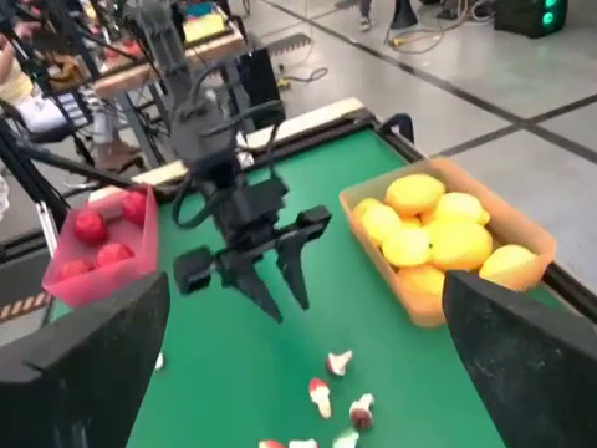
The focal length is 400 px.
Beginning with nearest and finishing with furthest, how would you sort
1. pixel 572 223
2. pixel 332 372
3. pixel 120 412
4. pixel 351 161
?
pixel 120 412 < pixel 332 372 < pixel 351 161 < pixel 572 223

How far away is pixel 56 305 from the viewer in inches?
28.24

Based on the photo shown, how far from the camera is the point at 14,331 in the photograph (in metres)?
2.076

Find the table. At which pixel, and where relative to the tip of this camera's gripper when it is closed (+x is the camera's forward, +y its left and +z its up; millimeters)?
[370,361], offset (389, -83, -148)

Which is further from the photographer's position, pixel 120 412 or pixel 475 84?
pixel 475 84

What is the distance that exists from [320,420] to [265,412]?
0.216ft

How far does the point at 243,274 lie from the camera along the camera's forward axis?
1.403 feet

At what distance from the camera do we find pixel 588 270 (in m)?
1.571

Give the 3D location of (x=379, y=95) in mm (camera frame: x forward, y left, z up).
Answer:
(3203, -625, 999)

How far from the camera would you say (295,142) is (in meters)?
0.969

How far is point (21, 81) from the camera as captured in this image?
220.3cm

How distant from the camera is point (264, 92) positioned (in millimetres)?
2838

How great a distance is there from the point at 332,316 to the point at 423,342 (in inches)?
4.75

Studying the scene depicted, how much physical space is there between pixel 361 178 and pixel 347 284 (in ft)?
0.891

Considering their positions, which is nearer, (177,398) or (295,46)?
(177,398)

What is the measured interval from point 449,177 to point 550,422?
0.620 metres

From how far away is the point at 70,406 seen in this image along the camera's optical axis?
6.4cm

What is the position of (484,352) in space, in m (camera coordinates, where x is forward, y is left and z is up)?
(0.092, -0.041, -0.028)
